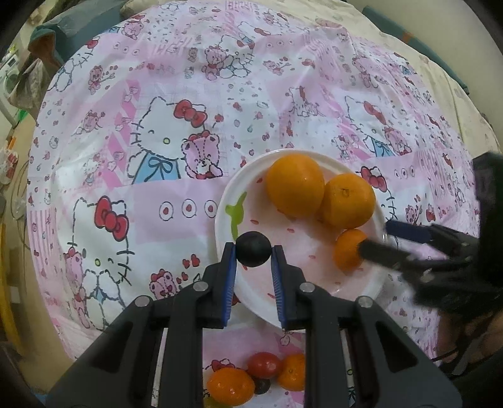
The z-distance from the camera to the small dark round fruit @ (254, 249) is 11.1 centimetres.
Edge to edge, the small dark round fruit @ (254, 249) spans 2.2 centimetres.
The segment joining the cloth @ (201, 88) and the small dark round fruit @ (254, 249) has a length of 24.3 centimetres.
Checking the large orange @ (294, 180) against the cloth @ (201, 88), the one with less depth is the large orange.
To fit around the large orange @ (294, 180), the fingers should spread 5.7 centimetres.
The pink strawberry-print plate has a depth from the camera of 19.3 centimetres.
